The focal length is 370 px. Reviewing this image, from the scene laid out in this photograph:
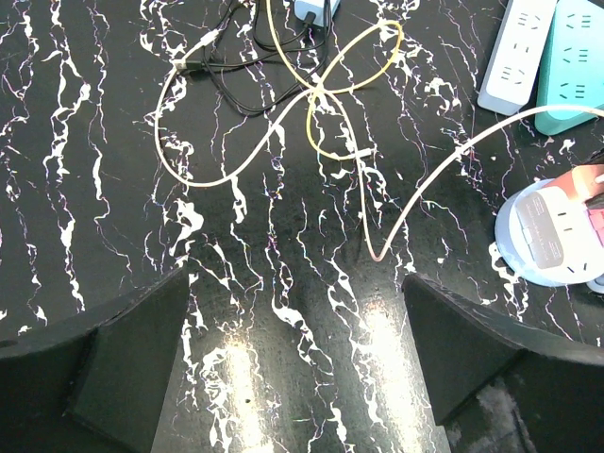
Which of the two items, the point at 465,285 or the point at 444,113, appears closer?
the point at 465,285

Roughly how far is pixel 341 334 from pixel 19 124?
41.3 cm

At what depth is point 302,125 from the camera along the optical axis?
15.59 inches

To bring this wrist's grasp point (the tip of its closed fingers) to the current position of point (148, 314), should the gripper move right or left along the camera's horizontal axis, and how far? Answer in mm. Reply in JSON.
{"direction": "left", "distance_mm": 43}

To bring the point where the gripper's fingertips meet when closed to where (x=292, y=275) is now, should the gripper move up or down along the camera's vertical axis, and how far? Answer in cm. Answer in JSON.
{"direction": "down", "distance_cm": 2.5}

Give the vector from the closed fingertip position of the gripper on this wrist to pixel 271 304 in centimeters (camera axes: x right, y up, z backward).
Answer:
(-2.9, -5.3, -20.7)

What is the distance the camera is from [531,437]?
0.071 metres

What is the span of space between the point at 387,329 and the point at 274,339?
10.8 cm

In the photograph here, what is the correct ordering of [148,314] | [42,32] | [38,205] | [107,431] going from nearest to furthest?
1. [107,431]
2. [148,314]
3. [38,205]
4. [42,32]

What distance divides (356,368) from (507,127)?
29.8 centimetres

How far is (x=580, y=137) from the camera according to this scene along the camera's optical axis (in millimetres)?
390

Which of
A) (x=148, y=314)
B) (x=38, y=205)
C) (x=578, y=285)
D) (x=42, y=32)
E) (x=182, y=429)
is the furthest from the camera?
(x=42, y=32)

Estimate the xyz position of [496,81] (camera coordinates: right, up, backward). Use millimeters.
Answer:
(199, 152, -374)

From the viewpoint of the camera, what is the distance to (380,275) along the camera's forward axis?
14.20 inches

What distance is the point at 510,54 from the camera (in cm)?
38.1

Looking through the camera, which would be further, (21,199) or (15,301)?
(21,199)

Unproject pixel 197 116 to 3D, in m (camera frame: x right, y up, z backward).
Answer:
(-0.115, 0.124, -0.400)

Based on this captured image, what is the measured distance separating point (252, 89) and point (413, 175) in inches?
7.84

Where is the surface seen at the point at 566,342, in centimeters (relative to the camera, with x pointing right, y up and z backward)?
(5.8, -2.5, -8.0)

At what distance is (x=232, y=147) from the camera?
392mm

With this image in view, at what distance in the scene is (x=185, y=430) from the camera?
0.332 m

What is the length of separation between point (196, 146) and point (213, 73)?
0.291 ft

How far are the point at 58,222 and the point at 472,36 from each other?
0.497m

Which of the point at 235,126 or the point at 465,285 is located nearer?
the point at 465,285

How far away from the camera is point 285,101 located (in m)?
0.403

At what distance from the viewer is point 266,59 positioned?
1.359 ft

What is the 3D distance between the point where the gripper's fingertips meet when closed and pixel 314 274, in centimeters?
21.4
